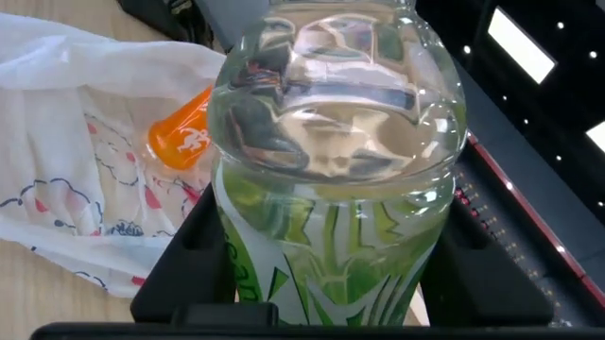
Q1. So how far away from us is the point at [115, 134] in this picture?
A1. 0.34 meters

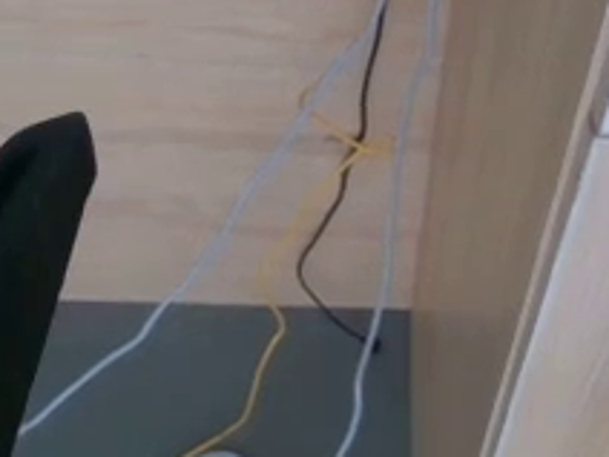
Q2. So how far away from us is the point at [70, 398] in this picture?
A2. 1.20 meters

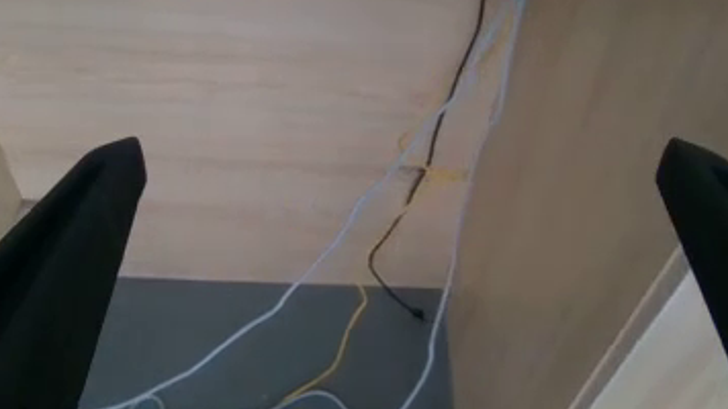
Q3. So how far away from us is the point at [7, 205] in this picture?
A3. 1.04 meters

